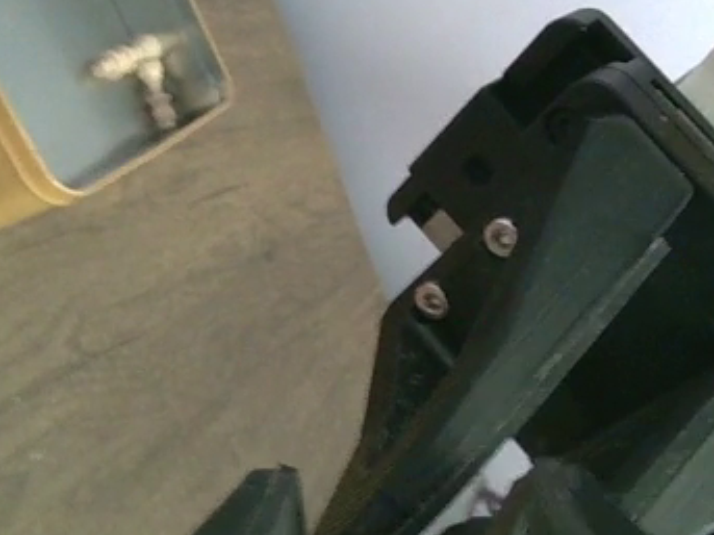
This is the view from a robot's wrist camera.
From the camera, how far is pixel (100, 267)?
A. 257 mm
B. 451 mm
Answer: B. 451 mm
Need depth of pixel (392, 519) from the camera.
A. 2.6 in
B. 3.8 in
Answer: B. 3.8 in
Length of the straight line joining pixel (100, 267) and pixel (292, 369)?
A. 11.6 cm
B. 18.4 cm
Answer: B. 18.4 cm
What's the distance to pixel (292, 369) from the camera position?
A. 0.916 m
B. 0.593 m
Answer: B. 0.593 m
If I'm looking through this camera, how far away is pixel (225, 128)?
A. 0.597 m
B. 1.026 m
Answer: A. 0.597 m
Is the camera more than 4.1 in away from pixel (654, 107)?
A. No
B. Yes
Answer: B. Yes
